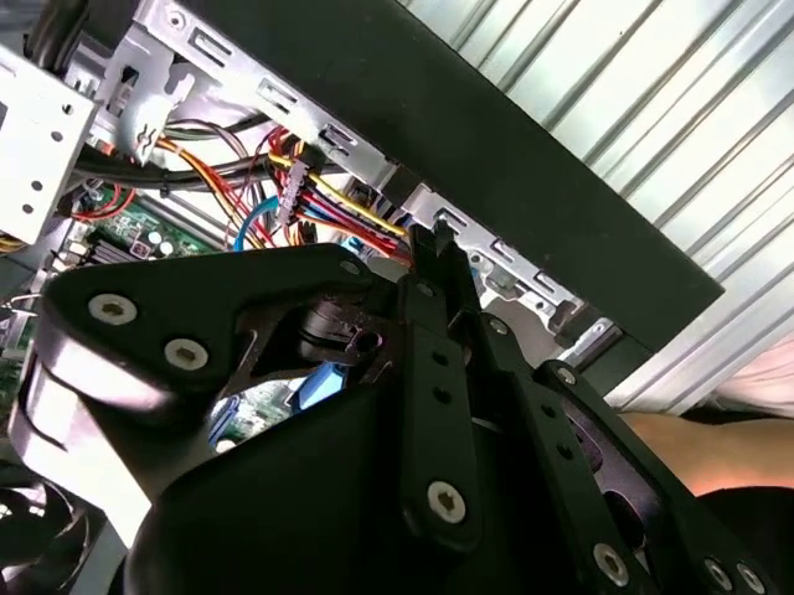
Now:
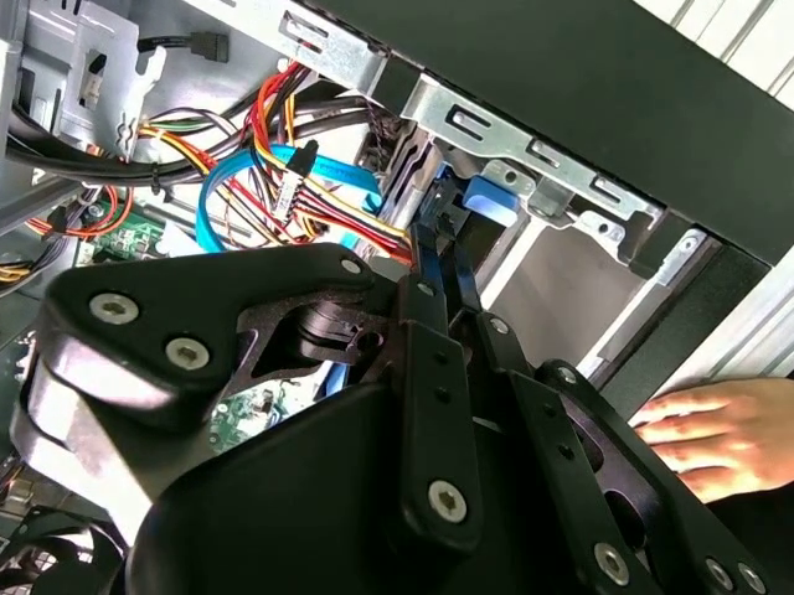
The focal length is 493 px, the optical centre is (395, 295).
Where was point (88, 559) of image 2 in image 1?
[39, 513]
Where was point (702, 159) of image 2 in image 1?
[616, 273]
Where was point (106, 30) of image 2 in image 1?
[142, 51]
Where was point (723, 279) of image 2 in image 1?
[620, 358]
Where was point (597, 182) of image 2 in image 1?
[539, 276]
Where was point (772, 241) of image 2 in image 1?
[657, 335]
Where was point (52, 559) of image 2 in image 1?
[6, 511]
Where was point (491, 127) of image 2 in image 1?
[467, 227]
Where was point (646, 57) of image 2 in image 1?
[585, 200]
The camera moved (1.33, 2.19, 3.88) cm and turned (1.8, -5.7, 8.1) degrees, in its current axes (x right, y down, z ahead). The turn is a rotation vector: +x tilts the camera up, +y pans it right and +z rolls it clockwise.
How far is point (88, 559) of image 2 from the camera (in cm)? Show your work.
Same point in image 1: (39, 513)
Lens distortion: small
With the camera's turn undone = (39, 513) rotated by (-1.8, 5.7, -8.1) degrees = (137, 561)
Disparity in x = 137 - 88 = 49 px
Pixels from centre = 137 - 395 = -258 px
Depth = (focal length * move right - pixels from centre * move ahead) / disparity = (493 * 1.33 - (-258) * 3.88) / 49 = (655.69 - (-1001.04)) / 49 = 1656.73 / 49 = 33.8 cm
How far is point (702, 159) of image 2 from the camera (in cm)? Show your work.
Same point in image 1: (616, 273)
Lens distortion: small
With the camera's turn undone = (616, 273) rotated by (-1.8, 5.7, -8.1) degrees = (673, 252)
Disparity in y = 252 - 159 = 93 px
Pixels from centre = 252 - 295 = -43 px
Depth = (focal length * move down - pixels from centre * move ahead) / disparity = (493 * 2.19 - (-43) * 3.88) / 93 = (1079.67 - (-166.84)) / 93 = 1246.51 / 93 = 13.4 cm
